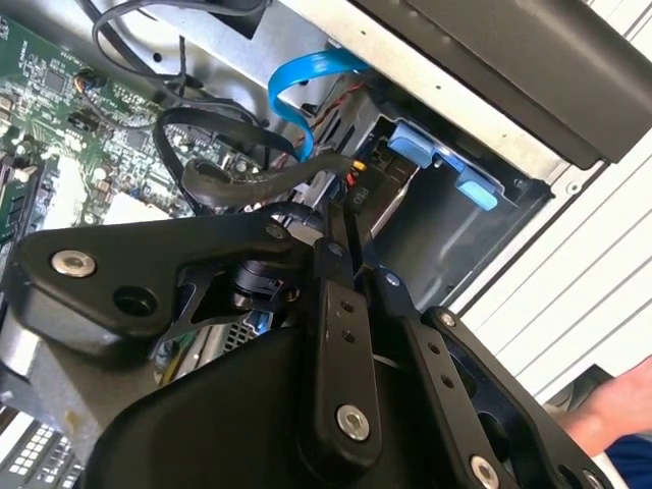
- estimated depth of the spot at x=594, y=370: 0.59 m
- the spot at x=574, y=323 / the spot at x=273, y=286 distance: 0.37 m
- true distance the spot at x=331, y=475 to the spot at x=66, y=239: 0.06 m
- the spot at x=574, y=323 depth estimate: 0.38 m
- the spot at x=273, y=286 range from camera: 0.11 m
